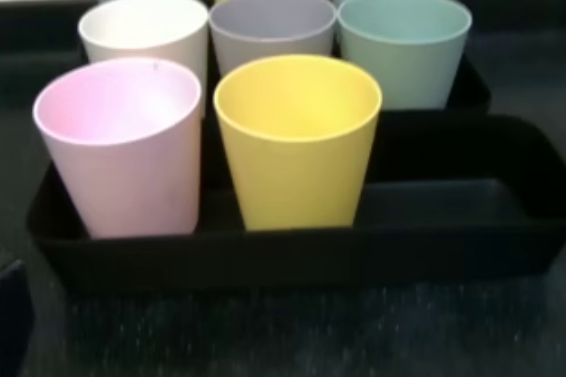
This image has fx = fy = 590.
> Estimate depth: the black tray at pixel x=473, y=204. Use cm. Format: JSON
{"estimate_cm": 34}
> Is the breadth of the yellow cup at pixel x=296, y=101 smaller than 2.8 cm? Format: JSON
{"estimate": false}
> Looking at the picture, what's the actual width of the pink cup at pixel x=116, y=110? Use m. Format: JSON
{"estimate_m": 0.06}
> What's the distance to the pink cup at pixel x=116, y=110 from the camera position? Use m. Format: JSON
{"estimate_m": 0.30}
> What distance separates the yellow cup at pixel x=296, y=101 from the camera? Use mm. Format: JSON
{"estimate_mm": 300}
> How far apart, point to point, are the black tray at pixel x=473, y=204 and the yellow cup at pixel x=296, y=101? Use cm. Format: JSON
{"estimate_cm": 12}
